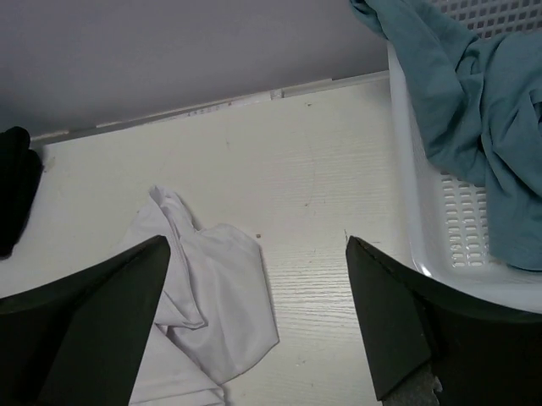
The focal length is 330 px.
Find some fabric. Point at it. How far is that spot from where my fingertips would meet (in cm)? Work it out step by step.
Where the fingertips would meet: at (257, 245), depth ~ 14.9 cm
Fabric: at (21, 167), depth ~ 59.6 cm
Ahead = object depth - fingertip depth = 59.6 - 14.9 = 44.7 cm
Right of the fingertips ~ -44.8 cm
Down from the fingertips ~ -9.1 cm
Straight-line distance = sqrt(ahead**2 + right**2 + down**2) = sqrt(44.7**2 + (-44.8)**2 + (-9.1)**2) = 63.9 cm
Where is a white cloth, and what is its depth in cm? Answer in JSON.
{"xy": [213, 329], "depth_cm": 39.6}
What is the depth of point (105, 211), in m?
0.535
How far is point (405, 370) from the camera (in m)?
0.088
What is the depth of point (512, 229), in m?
0.315
